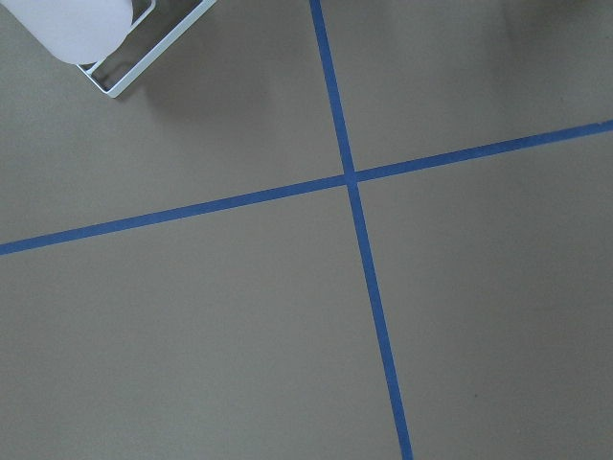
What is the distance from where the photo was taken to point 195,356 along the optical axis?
0.42 m

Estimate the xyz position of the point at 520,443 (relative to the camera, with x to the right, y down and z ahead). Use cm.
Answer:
(19.9, 19.7, 41.2)

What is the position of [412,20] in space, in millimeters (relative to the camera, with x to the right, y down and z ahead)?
(100, -200, 419)

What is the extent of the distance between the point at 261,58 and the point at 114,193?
191mm

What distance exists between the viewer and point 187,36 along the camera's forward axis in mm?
427

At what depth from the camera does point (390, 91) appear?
16.52 inches

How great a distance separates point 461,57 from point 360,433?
365mm

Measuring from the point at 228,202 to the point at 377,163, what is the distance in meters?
0.15

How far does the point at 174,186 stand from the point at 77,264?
0.12 m

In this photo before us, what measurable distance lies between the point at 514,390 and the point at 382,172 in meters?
0.24

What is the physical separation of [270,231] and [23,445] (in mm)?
318

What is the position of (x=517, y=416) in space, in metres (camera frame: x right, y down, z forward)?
(0.196, 0.172, 0.412)

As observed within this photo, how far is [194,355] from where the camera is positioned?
0.42 m

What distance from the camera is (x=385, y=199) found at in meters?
0.42

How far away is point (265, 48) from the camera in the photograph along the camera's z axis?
0.42m

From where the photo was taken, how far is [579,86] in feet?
1.36

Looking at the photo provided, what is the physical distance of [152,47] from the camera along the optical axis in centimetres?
42.5

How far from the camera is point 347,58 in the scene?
0.42 metres
